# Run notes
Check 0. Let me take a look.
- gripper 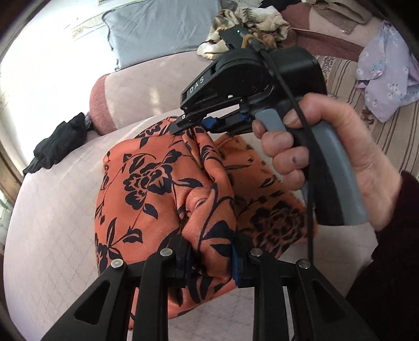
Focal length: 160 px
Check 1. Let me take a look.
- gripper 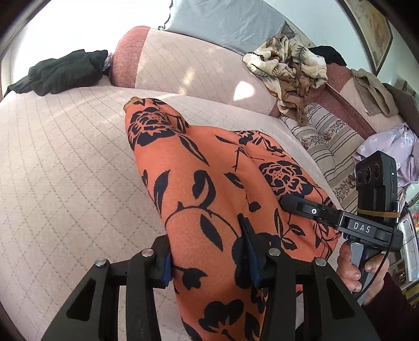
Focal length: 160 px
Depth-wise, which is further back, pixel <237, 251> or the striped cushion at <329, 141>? striped cushion at <329, 141>
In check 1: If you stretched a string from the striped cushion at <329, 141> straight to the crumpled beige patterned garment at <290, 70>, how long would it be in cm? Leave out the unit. 39.1
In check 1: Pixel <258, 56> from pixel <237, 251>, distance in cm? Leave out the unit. 71.2
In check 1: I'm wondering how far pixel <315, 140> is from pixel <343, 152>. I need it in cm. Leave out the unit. 14.9
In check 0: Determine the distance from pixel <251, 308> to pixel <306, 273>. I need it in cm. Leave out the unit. 14.2
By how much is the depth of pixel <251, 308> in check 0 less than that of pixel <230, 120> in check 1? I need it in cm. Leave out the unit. 36.5
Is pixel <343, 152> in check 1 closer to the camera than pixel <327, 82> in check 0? no
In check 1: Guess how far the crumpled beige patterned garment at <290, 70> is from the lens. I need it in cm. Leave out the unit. 57.4
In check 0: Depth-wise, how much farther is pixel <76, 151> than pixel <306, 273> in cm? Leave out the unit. 38.9
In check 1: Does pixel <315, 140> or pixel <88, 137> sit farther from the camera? pixel <315, 140>
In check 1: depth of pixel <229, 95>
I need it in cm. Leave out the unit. 60.1
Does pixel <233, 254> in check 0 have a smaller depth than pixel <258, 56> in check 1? yes
